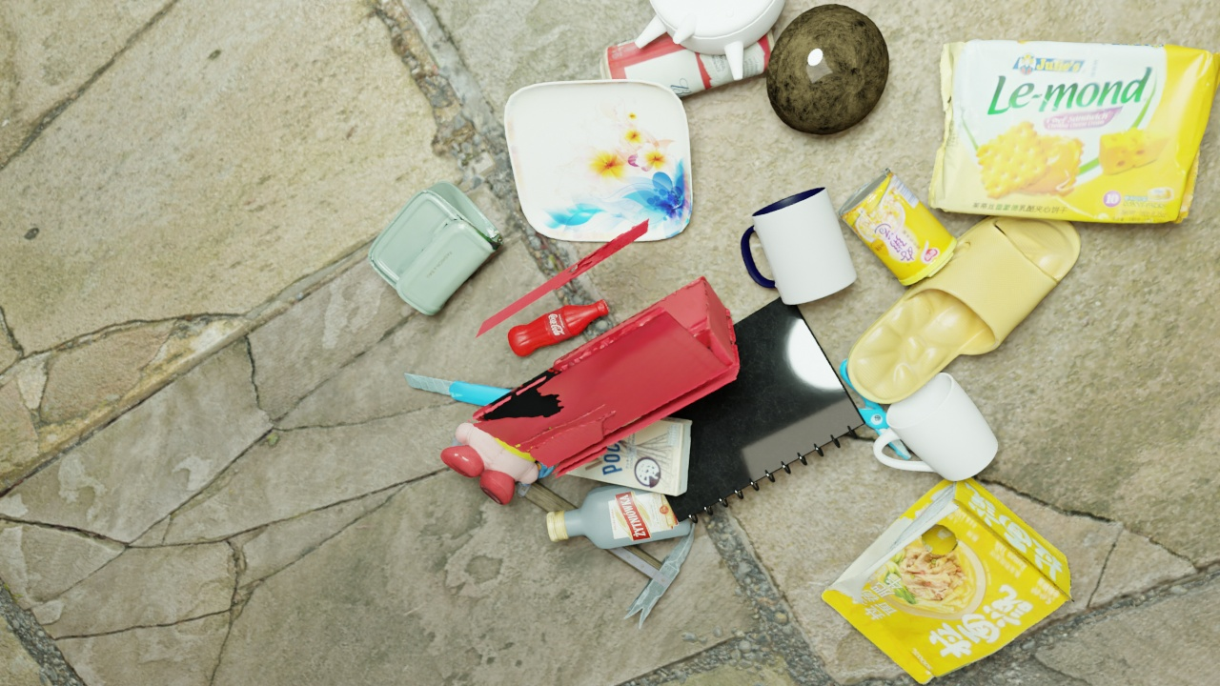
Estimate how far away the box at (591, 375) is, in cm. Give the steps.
Opposite edges: (501, 447), (730, 317)
True span ~ 25.5 cm
Span in the image = sqrt((730 - 501)**2 + (447 - 317)**2) = 263 px
Focal length ~ 870 px
Depth = focal length * true span / span in the image = 870 * 25.5 / 263 = 84.4 cm
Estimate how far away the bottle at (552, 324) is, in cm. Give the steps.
Opposite edges: (509, 345), (607, 304)
True span ~ 12.0 cm
Span in the image = sqrt((607 - 509)**2 + (345 - 304)**2) = 106 px
Depth = focal length * true span / span in the image = 870 * 12.0 / 106 = 98.5 cm
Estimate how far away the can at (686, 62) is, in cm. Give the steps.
Opposite edges: (601, 66), (768, 62)
True span ~ 16.5 cm
Span in the image = sqrt((768 - 601)**2 + (66 - 62)**2) = 167 px
Depth = focal length * true span / span in the image = 870 * 16.5 / 167 = 86.0 cm
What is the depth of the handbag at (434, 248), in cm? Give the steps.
Opposite edges: (474, 203), (395, 289)
True span ~ 13.1 cm
Span in the image = sqrt((474 - 395)**2 + (289 - 203)**2) = 117 px
Depth = focal length * true span / span in the image = 870 * 13.1 / 117 = 97.4 cm
